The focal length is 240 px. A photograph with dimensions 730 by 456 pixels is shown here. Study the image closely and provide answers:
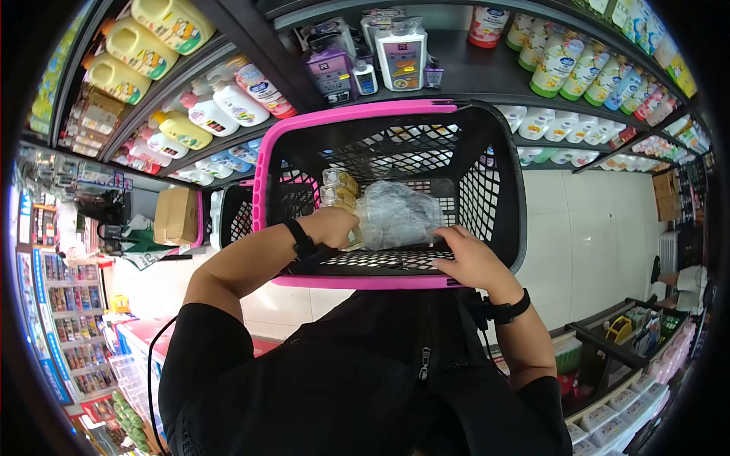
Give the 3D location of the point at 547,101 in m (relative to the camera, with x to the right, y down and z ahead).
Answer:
(0.522, -0.351, 0.449)

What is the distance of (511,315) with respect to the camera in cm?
29.7

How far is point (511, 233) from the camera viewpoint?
0.403 meters

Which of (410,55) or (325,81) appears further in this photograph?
(325,81)

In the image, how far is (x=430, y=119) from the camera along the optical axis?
47.1 centimetres

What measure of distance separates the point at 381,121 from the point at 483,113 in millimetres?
230

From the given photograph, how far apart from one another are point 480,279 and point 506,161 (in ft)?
0.826

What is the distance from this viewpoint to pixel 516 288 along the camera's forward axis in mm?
307

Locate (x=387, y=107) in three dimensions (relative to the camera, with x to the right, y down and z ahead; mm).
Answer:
(45, -240, 438)

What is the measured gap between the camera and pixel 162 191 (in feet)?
3.002

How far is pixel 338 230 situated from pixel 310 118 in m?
0.263

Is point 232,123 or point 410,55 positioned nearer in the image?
point 410,55

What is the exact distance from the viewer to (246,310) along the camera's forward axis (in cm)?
140.6

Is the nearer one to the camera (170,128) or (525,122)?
(170,128)

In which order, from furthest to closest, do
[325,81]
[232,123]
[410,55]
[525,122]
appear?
[525,122], [232,123], [325,81], [410,55]

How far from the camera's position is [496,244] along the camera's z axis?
1.565 feet

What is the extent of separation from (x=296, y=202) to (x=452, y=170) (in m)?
0.501

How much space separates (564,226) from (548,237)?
137 millimetres

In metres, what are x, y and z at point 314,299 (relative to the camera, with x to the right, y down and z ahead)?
(-0.318, 0.466, 1.373)

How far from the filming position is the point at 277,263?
339mm

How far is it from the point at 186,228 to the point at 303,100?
0.945 m

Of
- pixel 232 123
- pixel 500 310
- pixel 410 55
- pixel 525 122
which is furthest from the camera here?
pixel 525 122

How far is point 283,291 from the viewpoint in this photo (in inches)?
54.56
